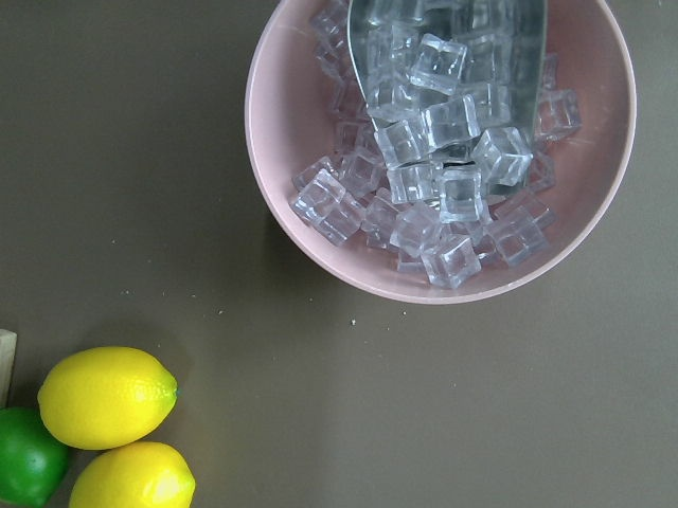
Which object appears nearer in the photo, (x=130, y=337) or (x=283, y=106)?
(x=283, y=106)

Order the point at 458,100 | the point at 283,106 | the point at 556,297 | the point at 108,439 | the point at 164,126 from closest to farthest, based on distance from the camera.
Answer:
the point at 458,100 → the point at 283,106 → the point at 108,439 → the point at 556,297 → the point at 164,126

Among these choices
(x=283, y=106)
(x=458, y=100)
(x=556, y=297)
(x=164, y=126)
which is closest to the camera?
(x=458, y=100)

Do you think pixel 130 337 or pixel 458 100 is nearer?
pixel 458 100

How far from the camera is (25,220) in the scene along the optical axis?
0.38 metres

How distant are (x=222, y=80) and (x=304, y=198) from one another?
140mm

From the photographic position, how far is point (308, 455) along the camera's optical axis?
1.186 feet

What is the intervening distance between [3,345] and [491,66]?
0.39m

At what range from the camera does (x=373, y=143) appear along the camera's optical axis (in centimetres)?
29.6

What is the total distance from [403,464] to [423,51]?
0.911 ft

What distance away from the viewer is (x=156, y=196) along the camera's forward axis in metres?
0.37

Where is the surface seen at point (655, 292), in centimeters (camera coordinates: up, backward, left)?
(-2.8, -33.9, -21.8)

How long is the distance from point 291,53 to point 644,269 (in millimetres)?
276

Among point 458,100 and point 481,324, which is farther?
point 481,324

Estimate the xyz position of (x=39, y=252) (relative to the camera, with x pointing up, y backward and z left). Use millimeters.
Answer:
(0, -376, 231)

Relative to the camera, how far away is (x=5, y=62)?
1.234 feet

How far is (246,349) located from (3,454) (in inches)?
6.85

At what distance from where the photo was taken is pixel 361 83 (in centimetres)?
27.0

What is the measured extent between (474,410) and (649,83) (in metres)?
0.26

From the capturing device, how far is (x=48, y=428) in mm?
318

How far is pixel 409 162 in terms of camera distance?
0.875ft

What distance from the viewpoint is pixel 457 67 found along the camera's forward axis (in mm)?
258

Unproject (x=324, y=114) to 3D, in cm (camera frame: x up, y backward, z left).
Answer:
(9.4, -33.4, 1.1)
